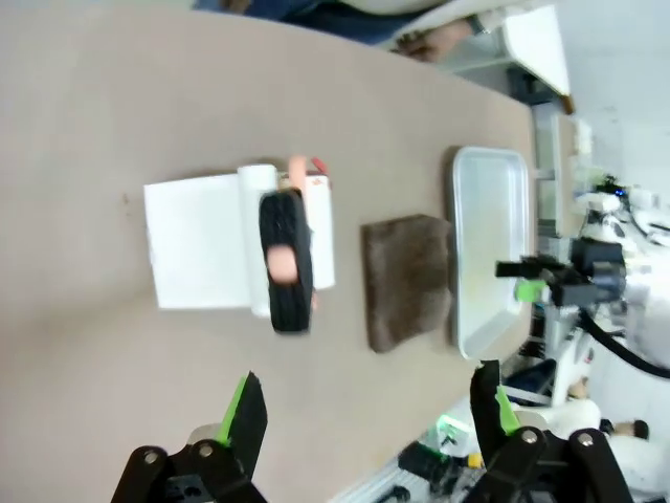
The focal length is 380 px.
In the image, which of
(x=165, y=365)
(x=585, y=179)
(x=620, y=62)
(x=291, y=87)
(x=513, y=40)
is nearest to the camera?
(x=165, y=365)

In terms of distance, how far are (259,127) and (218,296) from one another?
166mm

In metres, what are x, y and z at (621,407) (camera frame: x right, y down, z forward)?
(2.870, 1.506, 2.840)

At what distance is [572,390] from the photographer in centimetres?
203.7

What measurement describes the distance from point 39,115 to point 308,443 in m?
0.438

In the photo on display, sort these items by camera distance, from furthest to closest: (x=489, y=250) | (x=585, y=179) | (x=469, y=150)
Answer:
(x=585, y=179), (x=489, y=250), (x=469, y=150)

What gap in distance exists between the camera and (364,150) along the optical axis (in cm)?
44.2

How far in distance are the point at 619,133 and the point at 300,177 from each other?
3711 millimetres

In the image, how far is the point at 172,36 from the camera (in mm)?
272

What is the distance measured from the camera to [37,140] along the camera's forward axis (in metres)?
0.213

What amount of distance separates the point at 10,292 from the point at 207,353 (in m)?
0.185

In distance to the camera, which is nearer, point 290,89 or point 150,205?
point 150,205

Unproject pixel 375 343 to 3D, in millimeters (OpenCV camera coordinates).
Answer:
(50, 109, 474)

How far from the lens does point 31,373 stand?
0.220m

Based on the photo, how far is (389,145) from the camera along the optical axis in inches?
18.54

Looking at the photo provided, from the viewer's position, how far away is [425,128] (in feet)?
1.706

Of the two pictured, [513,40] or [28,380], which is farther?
[513,40]

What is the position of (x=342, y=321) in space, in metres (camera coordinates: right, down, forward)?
(0.008, 0.075, 0.443)

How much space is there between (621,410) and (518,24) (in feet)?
12.516

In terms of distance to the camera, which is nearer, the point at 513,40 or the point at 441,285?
the point at 441,285

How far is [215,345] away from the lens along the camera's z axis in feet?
1.098

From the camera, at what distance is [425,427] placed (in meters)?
0.601

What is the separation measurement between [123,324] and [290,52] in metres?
0.307
